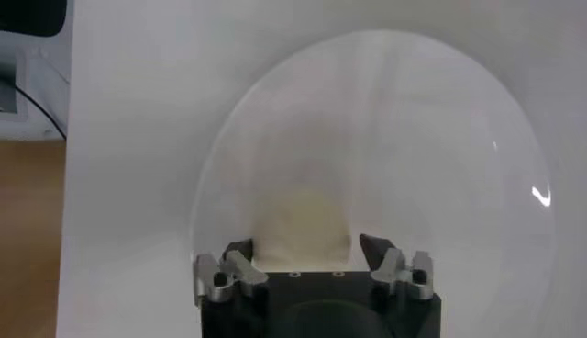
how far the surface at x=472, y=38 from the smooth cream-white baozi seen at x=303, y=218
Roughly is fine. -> Just about 9 inches.
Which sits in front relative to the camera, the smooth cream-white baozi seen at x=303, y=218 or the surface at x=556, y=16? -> Going with the smooth cream-white baozi seen at x=303, y=218.
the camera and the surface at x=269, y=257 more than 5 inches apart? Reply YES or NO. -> YES
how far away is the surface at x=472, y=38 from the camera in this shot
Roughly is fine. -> The depth is 11 inches.
